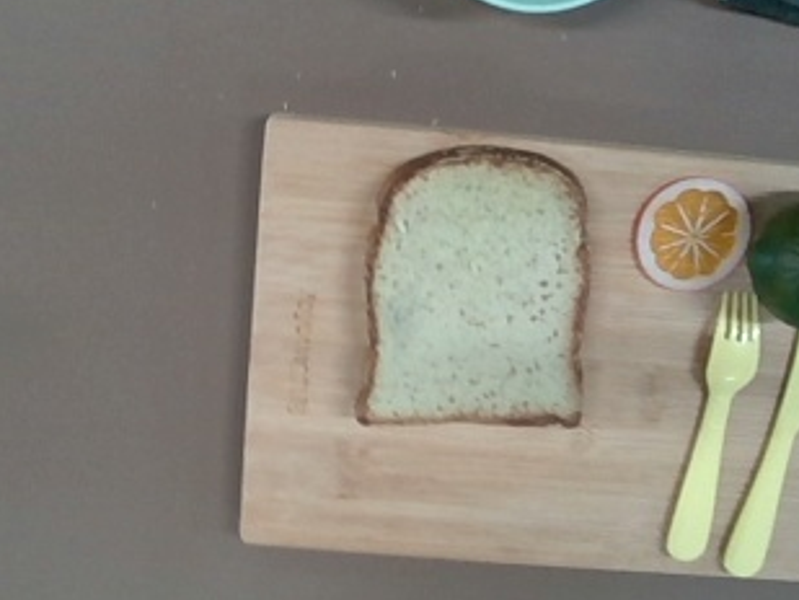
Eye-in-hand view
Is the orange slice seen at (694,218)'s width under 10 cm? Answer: yes
